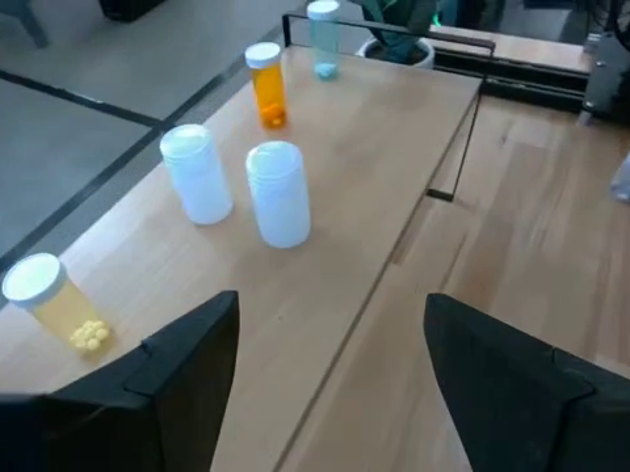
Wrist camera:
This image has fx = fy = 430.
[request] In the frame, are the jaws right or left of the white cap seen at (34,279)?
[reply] Right
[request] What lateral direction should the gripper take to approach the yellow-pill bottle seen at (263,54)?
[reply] Left
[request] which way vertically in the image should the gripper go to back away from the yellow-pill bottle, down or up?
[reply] Down
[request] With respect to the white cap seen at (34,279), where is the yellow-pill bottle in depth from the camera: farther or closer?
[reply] Farther
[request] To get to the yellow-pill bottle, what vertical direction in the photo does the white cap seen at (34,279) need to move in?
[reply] Up
